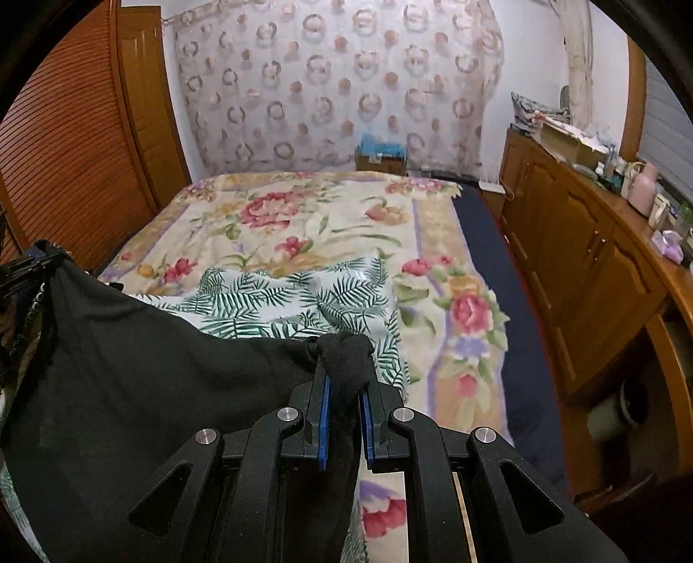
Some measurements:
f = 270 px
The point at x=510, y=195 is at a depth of 154 cm.
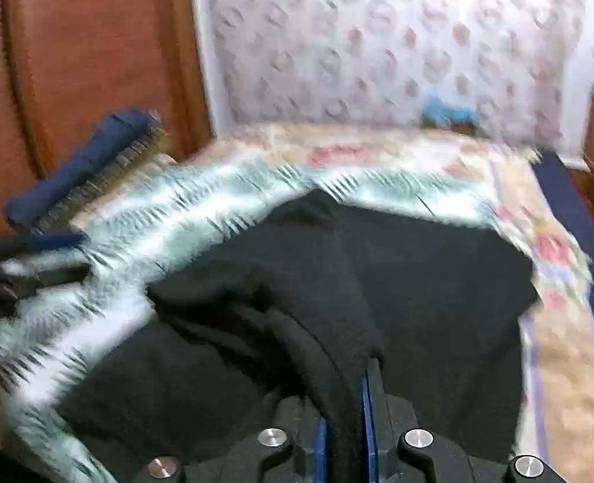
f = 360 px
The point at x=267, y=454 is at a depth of 7 cm.
